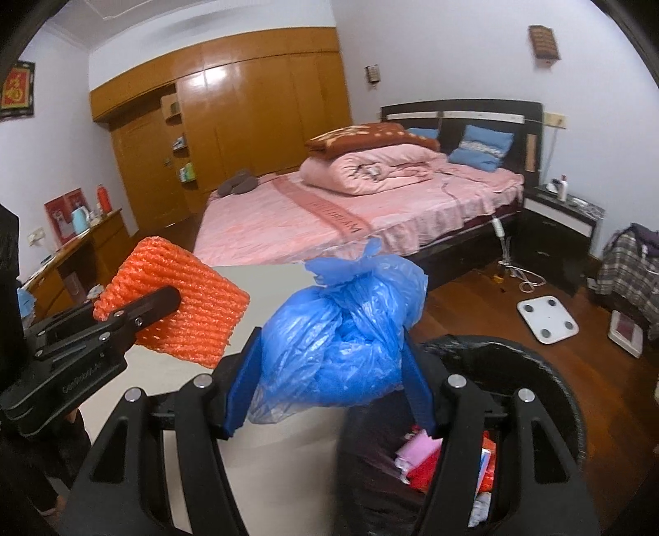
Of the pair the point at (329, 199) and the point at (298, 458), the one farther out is the point at (329, 199).
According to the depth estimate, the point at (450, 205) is 105.8 cm from the camera.
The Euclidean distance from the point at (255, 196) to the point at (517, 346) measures 165.0 cm.
